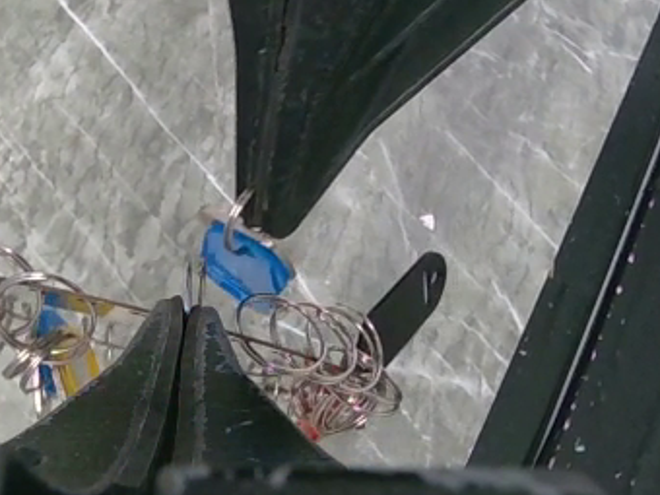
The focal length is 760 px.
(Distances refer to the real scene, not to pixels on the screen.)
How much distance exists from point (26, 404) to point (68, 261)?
0.080 meters

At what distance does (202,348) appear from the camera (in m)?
0.115

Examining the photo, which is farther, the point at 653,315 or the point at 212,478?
the point at 653,315

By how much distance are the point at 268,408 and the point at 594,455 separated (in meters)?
0.367

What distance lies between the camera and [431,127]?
46.2 centimetres

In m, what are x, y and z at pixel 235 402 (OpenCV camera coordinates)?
(-0.012, 0.019, 0.094)

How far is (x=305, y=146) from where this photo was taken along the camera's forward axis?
0.472 feet

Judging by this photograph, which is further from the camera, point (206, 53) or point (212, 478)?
point (206, 53)

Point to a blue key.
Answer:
[243,264]

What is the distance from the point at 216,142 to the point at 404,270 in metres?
0.130

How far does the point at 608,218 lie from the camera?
46.5cm

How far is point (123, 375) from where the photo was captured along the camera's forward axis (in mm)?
101

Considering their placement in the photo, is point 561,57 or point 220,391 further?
point 561,57

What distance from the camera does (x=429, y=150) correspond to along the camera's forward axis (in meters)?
0.457

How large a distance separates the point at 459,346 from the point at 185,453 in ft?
1.179

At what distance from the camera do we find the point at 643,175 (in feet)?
1.562

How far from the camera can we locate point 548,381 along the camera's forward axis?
431 millimetres

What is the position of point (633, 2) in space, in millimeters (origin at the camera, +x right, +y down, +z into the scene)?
(191, -156, 509)
